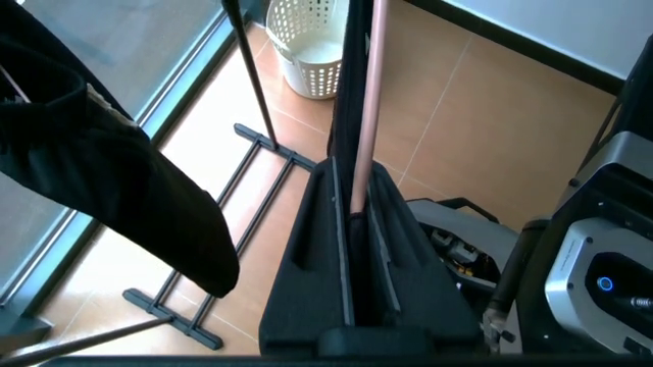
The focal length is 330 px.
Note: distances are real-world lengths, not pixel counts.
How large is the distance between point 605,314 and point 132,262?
1378 mm

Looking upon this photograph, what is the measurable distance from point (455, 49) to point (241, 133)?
3.435 feet

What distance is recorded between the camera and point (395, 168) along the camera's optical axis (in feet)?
4.454

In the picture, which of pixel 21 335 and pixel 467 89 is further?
pixel 467 89

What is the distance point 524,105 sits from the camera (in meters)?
1.444

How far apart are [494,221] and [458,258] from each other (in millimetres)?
172

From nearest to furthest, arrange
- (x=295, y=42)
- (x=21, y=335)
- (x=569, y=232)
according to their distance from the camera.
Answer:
(x=569, y=232) → (x=21, y=335) → (x=295, y=42)

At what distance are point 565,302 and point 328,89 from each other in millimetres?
1113

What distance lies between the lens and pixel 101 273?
1238 millimetres

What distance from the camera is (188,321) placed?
46.24 inches

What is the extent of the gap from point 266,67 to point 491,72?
1.015 metres

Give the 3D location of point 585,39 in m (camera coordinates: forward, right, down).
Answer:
(1.330, 1.071, -0.592)

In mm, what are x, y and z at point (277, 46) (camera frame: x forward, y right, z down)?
(1115, -156, -467)

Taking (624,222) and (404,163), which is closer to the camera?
(624,222)

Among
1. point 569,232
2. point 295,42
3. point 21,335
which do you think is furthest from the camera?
point 295,42

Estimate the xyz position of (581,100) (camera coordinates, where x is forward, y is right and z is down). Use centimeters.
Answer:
(145.4, 115.1, -37.3)

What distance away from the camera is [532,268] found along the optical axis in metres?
0.423

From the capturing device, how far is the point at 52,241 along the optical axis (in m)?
1.226

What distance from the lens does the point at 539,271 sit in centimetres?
40.6

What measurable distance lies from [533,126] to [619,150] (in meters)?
1.164

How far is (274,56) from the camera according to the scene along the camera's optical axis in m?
1.490

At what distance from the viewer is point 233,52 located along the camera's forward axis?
1494 mm
